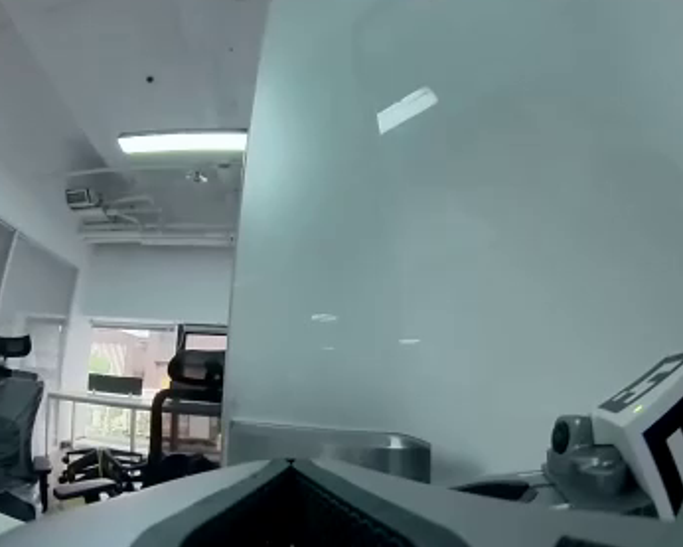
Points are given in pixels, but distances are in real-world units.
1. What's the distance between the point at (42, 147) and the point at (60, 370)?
9.1 ft
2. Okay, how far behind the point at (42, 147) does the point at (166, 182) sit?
5.1 ft
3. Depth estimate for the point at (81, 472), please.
4.6 ft
